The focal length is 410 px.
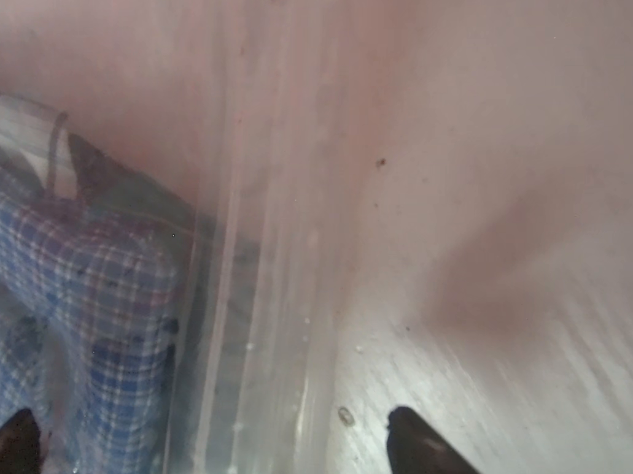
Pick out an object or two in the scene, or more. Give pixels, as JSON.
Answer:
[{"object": "zip-seal strip", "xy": [254, 341]}]

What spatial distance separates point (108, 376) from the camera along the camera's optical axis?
10.8cm

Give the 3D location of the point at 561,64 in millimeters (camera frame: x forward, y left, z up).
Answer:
(102, -51, 36)

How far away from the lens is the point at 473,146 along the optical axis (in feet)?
0.360

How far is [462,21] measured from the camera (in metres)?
0.103

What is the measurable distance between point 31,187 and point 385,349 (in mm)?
115

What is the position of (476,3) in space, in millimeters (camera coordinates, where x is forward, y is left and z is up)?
(102, -35, 50)

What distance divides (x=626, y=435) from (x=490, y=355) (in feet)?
0.097

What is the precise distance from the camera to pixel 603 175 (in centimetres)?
10.6

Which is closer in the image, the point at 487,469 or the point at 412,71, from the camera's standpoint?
the point at 412,71

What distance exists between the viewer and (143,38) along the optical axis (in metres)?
0.122

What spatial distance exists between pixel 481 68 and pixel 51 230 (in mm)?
118

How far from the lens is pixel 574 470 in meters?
0.123

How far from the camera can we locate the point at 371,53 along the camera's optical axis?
4.30 inches

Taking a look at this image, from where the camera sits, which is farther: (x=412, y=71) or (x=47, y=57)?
(x=47, y=57)

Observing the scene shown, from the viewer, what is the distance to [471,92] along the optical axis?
107mm

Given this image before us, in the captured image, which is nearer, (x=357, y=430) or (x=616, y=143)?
(x=616, y=143)
